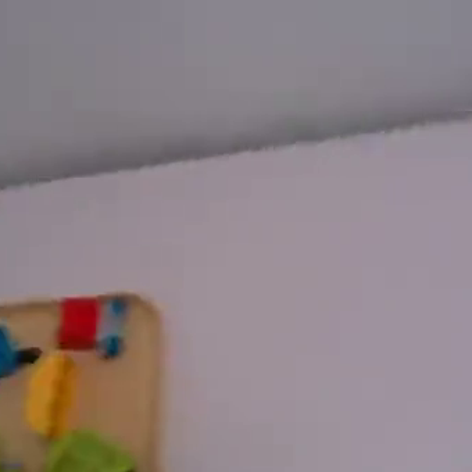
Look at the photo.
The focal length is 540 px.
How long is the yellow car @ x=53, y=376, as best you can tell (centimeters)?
About 6.2 centimeters.
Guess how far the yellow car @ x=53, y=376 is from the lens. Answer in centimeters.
39.0 centimeters.
